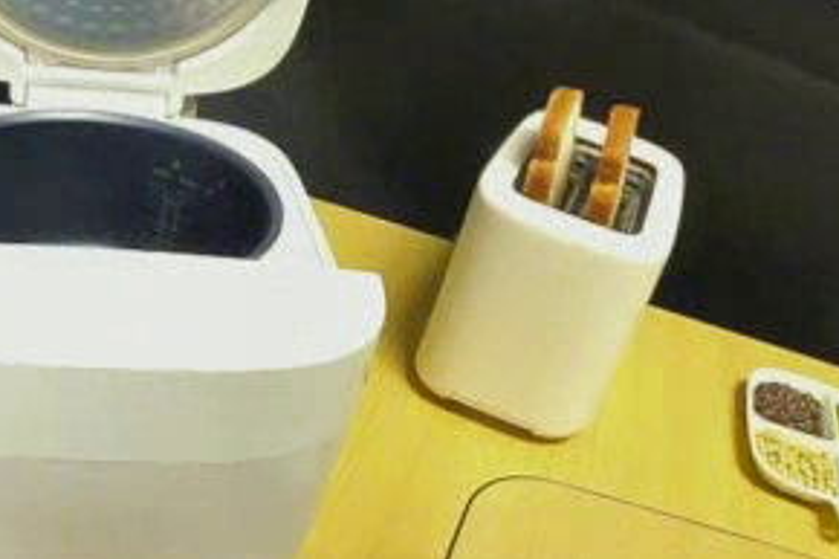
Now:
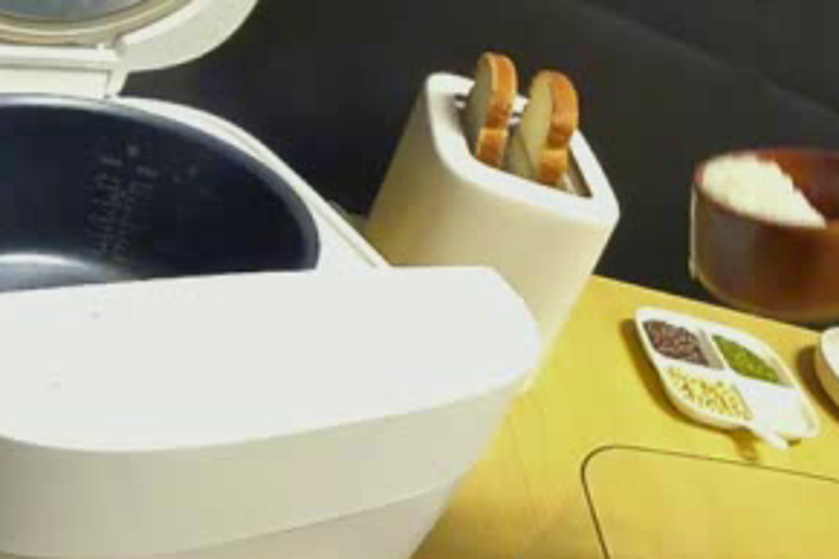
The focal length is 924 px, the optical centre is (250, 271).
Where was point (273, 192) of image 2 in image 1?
[265, 200]
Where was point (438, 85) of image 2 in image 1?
[528, 122]
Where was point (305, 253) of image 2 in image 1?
[257, 247]
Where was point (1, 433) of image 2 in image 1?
out of view
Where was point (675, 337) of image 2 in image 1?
[791, 402]
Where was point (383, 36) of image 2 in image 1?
[526, 80]
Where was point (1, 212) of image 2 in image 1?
[44, 209]
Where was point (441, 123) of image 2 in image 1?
[503, 156]
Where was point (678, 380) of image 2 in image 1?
[769, 446]
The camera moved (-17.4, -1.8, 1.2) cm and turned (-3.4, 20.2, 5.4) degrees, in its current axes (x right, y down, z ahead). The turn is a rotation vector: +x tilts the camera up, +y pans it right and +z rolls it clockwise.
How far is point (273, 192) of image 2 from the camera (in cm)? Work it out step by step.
Same point in image 1: (265, 200)
Lens distortion: too large to triangulate
Depth ≈ 43.3 cm
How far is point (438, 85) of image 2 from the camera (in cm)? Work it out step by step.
Same point in image 1: (528, 122)
Lens distortion: too large to triangulate
Depth ≈ 64.7 cm
